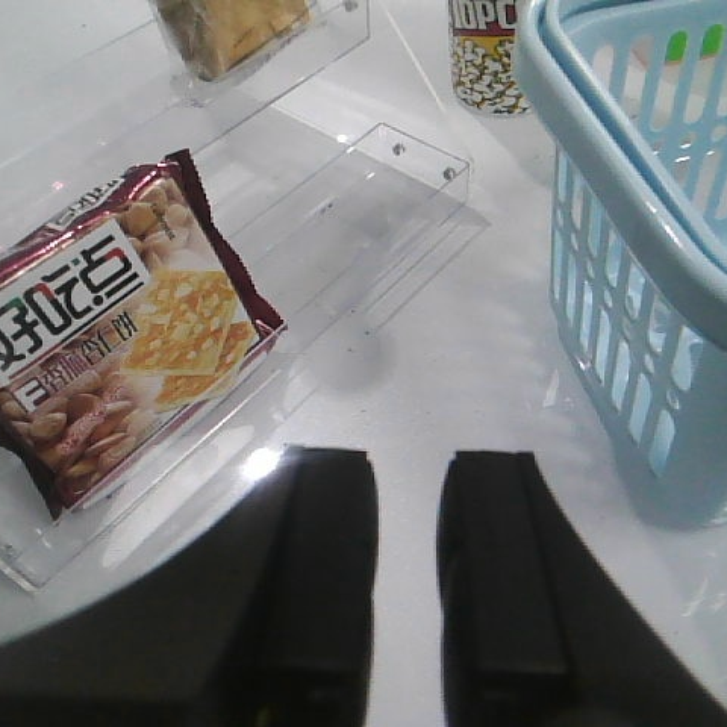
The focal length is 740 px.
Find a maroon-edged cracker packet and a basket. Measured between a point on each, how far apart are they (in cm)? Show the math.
Maroon-edged cracker packet: pixel (124, 317), depth ≈ 34.1 cm
Basket: pixel (723, 279), depth ≈ 21.2 cm
Gap across the image ≈ 22.0 cm
Depth gap = 34.1 - 21.2 = 12.9 cm
Straight-line distance = √(gap across the image² + depth gap²) = √(22.0² + 12.9²) = 25.5 cm
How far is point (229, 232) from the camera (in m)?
0.500
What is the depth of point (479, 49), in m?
0.532
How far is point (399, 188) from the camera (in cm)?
52.3
